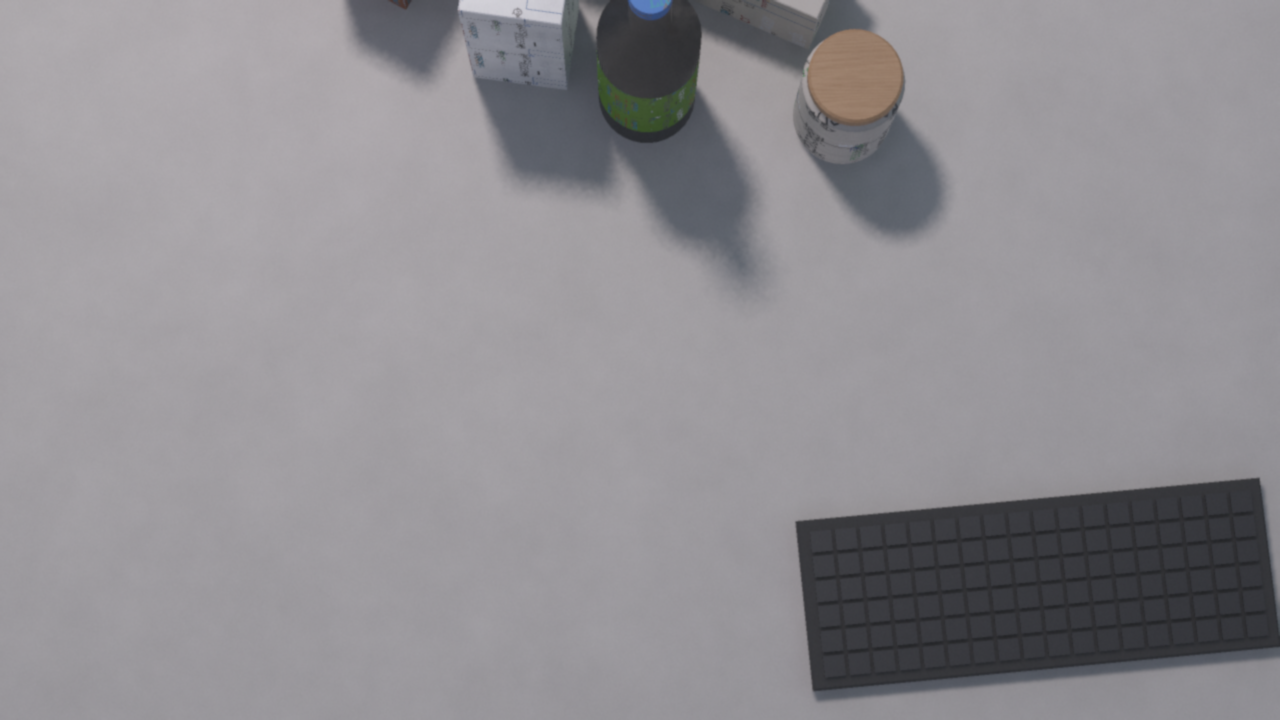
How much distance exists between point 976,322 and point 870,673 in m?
0.285

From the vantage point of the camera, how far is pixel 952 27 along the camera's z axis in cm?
213.5

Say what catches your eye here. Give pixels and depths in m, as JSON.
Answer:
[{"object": "keyboard", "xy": [1036, 584], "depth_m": 2.062}]

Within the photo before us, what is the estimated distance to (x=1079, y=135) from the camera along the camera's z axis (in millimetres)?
2124

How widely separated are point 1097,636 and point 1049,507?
0.342ft

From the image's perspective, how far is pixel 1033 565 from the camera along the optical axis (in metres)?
2.061

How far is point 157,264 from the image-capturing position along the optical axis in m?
2.106

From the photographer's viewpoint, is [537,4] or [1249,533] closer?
[537,4]

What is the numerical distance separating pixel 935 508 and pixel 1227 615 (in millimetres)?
236

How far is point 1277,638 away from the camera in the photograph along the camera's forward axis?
2057 mm

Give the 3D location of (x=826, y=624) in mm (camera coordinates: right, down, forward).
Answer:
(142, 201, 2054)

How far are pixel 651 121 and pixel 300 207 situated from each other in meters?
0.288

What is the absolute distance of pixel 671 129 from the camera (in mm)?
2096

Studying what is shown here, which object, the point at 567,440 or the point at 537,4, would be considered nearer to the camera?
the point at 537,4

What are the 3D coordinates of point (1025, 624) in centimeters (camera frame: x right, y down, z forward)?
(29.3, 20.1, 205.5)

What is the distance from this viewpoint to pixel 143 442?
2087 mm

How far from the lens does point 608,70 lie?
194.5 cm
